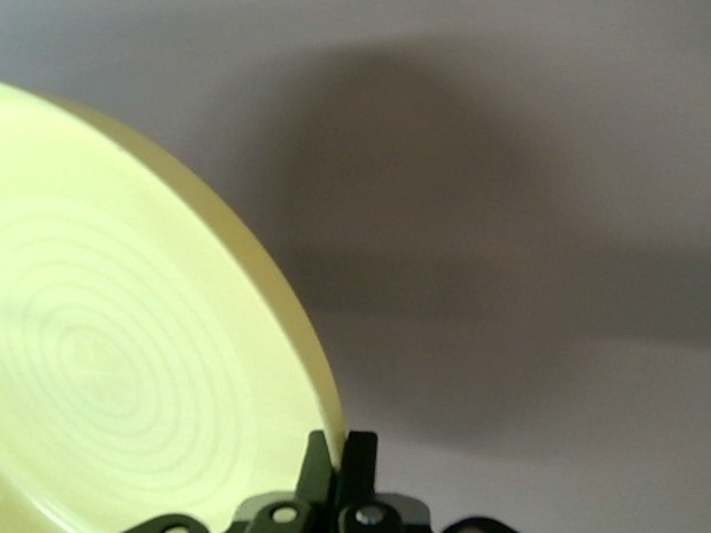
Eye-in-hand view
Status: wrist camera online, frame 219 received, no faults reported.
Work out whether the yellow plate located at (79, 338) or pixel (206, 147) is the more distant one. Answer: pixel (206, 147)
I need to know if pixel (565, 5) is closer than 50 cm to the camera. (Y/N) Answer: Y
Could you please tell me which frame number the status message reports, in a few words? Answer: Frame 219.
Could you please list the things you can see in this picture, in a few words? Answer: A yellow-green plate, black gripper fingers, a plain grey surface and a shadow.
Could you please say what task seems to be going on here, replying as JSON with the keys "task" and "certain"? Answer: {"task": "gripping or handling a plate by its rim", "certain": false}
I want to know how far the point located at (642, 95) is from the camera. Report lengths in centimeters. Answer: 19.2 cm
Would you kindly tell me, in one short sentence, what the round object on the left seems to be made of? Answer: It seems to be made of smooth plastic, though that can't be confirmed from the photo.
